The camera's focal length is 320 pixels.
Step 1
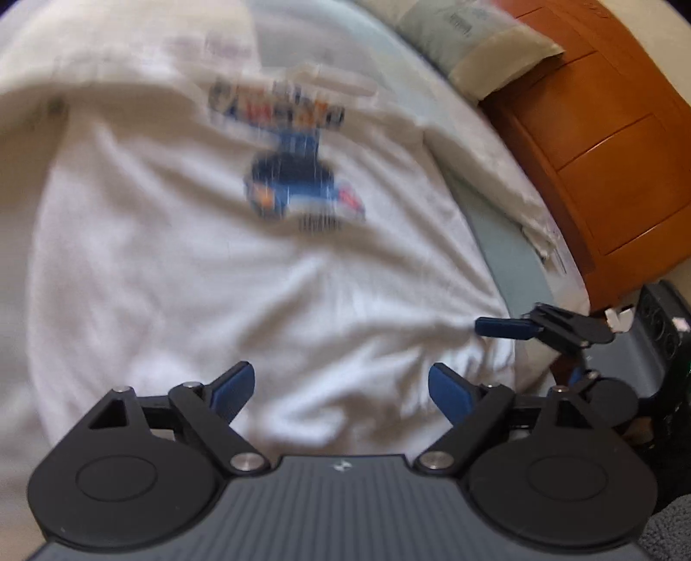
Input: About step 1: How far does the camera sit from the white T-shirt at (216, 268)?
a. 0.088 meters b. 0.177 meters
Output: b
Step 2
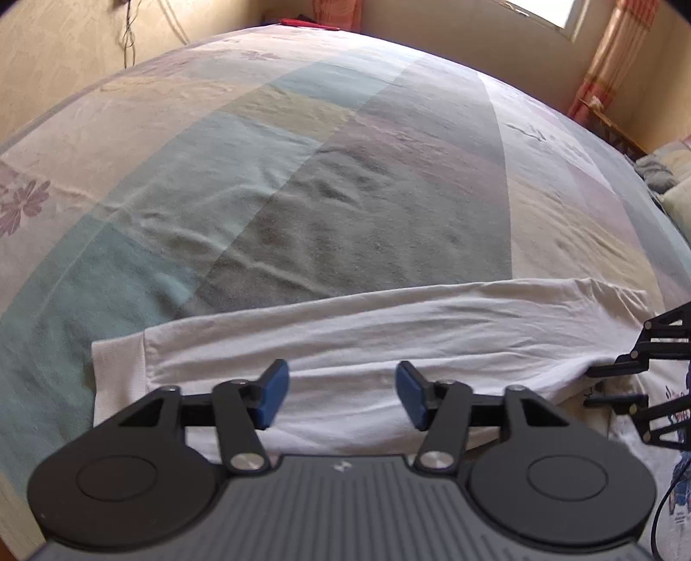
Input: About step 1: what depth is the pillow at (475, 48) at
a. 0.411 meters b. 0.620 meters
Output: b
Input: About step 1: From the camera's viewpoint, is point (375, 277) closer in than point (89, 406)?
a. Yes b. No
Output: b
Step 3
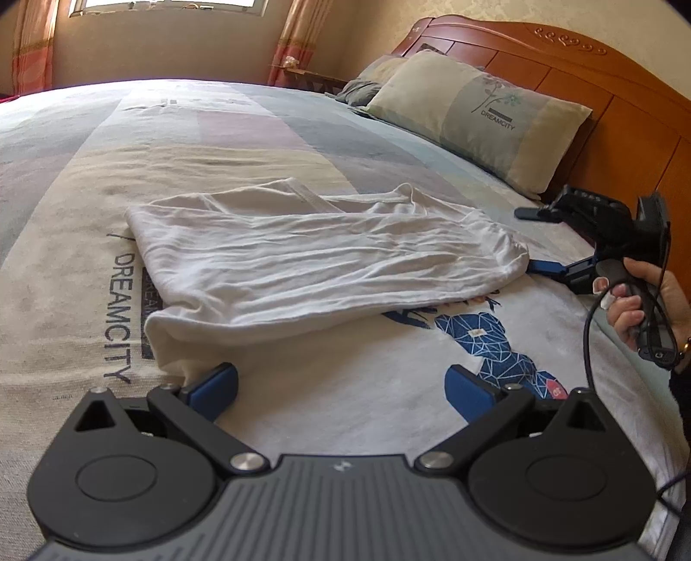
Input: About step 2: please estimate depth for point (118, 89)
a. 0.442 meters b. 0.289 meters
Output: a
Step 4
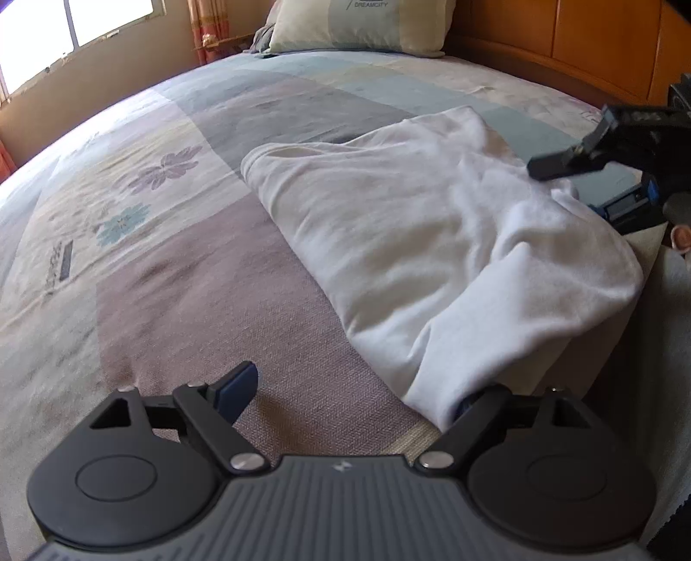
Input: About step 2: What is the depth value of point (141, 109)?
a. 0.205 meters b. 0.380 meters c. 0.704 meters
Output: b
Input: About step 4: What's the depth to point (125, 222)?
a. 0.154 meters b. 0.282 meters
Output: b
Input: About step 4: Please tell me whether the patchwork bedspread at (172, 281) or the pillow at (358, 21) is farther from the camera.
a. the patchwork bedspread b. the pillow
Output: b
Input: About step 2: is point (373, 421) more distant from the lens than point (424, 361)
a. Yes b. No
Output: b
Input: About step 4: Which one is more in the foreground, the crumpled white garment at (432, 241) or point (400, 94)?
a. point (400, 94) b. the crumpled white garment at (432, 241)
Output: b
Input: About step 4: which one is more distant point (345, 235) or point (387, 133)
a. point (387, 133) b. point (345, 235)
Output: a
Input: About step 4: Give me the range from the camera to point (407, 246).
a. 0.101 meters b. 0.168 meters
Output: b
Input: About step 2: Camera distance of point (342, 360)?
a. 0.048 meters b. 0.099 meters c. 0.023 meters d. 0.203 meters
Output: d
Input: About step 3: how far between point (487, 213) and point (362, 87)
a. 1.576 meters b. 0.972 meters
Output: b
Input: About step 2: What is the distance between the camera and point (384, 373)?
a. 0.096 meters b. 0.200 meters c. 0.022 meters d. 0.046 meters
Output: b
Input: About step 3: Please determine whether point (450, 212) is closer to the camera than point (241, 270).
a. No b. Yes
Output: a
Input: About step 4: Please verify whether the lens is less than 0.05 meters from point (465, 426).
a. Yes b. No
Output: b
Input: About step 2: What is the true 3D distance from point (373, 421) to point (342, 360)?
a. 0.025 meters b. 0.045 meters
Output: b
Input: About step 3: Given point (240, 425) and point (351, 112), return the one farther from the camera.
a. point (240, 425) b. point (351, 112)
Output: b
